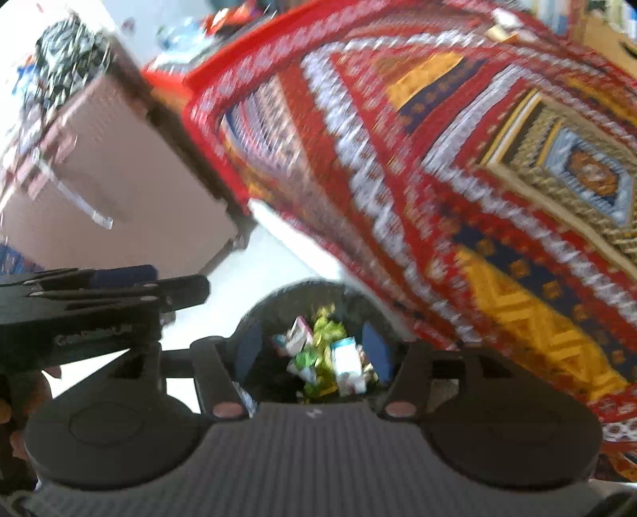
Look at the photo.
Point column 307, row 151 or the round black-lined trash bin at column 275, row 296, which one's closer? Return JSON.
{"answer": "point column 307, row 151"}
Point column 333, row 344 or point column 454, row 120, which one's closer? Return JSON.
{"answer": "point column 454, row 120"}
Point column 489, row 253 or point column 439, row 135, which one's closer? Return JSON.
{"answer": "point column 489, row 253"}
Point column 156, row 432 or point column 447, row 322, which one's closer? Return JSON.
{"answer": "point column 156, row 432"}
